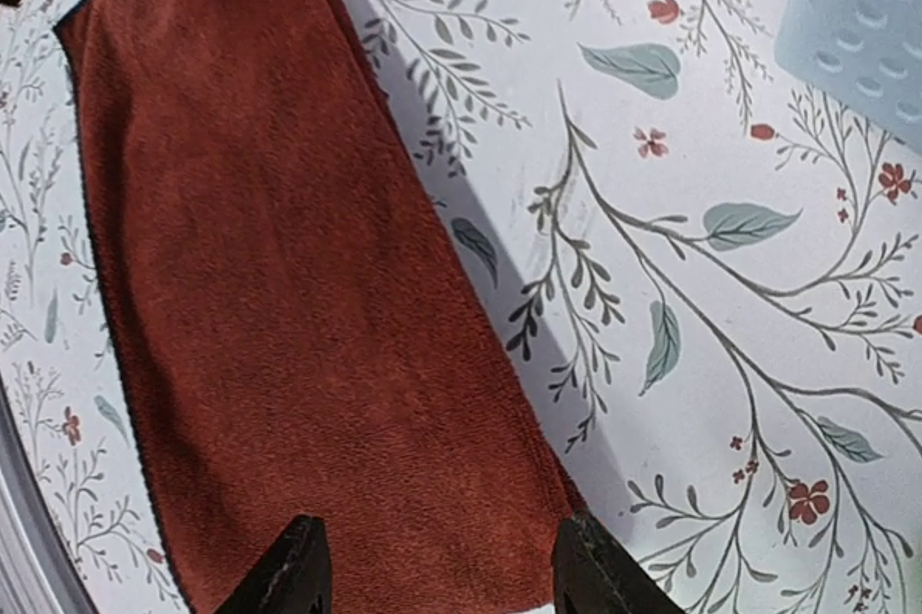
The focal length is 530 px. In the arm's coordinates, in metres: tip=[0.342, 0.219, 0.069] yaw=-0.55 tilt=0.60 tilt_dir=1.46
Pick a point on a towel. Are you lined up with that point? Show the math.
Towel: pixel (316, 367)
Spot straight below the gripper: (493, 463)
Offset right in the picture: about -0.057 m
Offset up in the picture: about 0.028 m
Picture right, in the arm's axes = (cos(yaw), sin(yaw)) = (cos(-0.55), sin(-0.55)) = (0.853, -0.523)
Picture up, in the arm's axes = (-sin(yaw), cos(yaw)) = (0.523, 0.853)
Move = offset right * picture right + offset up * picture up = -0.057 * (0.853, -0.523) + 0.028 * (0.523, 0.853) = (-0.034, 0.054) m
Target = tip + move = (0.342, 0.219) + (-0.034, 0.054) = (0.308, 0.273) m
Length of the move = sqrt((-0.034)^2 + 0.054^2) = 0.064 m
Lined up (within 0.02 m)? 0.064 >= 0.02, so no
